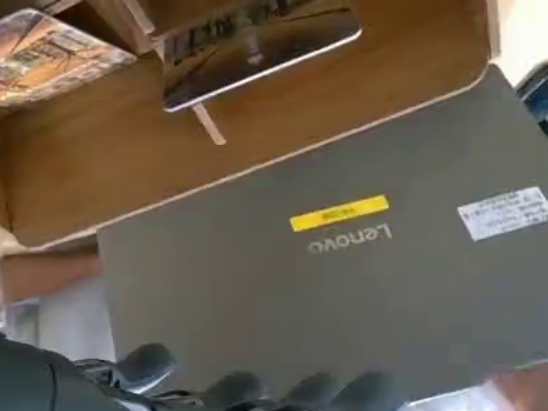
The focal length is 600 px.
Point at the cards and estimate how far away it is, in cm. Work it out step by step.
Pixel: (263, 32)
Edges: (166, 73), (347, 0)
Size in pixels = sqrt((347 - 166)^2 + (73 - 0)^2) = 195 px
Actual size: about 5.4 cm
Depth = focal length * actual size / size in pixels = 600 * 5.4 / 195 = 16.6 cm
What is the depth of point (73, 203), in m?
0.25
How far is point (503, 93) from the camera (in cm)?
49.1
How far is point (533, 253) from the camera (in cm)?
41.6
